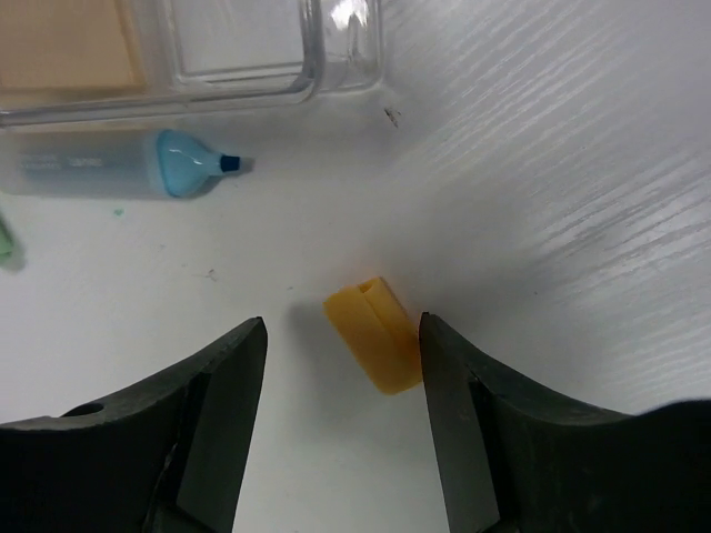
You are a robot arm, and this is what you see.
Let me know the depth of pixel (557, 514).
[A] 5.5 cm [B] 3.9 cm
A
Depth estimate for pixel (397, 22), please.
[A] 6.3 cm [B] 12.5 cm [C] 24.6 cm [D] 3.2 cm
B
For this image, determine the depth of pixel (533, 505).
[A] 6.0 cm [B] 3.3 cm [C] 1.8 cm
A
